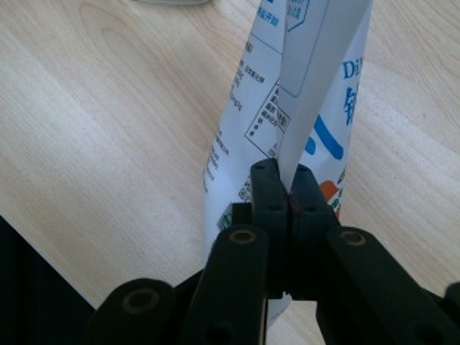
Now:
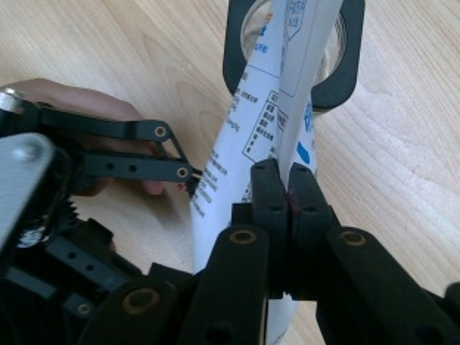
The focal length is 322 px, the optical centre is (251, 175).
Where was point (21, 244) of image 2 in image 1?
out of view
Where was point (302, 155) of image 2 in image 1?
moved
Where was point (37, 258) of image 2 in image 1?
moved
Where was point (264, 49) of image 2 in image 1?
moved
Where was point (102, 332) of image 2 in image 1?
on the gripper
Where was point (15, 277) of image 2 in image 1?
moved
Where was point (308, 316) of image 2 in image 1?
hidden
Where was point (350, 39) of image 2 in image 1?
out of view
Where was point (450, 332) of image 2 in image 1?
on the gripper
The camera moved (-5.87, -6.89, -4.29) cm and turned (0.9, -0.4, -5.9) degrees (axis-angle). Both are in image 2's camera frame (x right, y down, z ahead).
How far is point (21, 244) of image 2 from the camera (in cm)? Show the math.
In image 1: out of view, so can't triangulate
Depth by eye ≈ 13.9 cm
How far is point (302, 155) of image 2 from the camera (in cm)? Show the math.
In image 1: it moved, so can't triangulate
Depth by eye ≈ 12.2 cm
